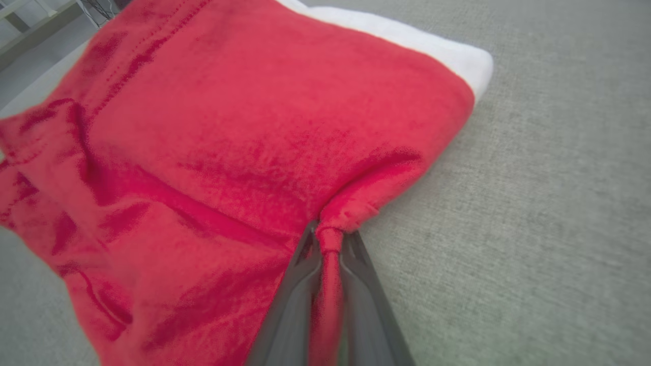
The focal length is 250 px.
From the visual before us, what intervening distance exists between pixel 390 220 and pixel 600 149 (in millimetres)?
94

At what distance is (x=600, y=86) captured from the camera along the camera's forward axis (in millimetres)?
117

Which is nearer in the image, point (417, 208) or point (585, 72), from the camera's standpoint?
point (417, 208)

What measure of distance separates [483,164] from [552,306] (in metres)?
0.058

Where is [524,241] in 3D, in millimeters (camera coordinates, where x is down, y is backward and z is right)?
(14, -88, 72)

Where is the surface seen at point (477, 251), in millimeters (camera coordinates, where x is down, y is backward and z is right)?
(18, -90, 55)

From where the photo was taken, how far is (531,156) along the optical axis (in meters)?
0.104

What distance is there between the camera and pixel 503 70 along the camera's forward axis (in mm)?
135

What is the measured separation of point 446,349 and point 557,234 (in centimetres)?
5.7

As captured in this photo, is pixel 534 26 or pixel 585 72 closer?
pixel 585 72

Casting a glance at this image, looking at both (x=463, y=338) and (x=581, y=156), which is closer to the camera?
(x=463, y=338)

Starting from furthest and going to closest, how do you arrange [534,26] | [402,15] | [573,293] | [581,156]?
[402,15], [534,26], [581,156], [573,293]

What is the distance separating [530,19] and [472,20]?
0.122ft

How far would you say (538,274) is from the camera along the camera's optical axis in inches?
3.21

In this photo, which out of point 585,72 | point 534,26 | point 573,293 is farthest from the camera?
point 534,26

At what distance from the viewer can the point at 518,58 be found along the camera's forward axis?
0.455 feet

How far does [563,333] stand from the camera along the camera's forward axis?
0.073 metres

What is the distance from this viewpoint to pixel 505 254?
8.7 centimetres

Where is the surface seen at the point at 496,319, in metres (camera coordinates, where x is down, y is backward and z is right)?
(0.037, -0.078, 0.055)

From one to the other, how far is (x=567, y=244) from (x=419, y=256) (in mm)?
50

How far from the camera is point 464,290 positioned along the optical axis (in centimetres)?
8.5

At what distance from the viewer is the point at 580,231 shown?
0.085 metres
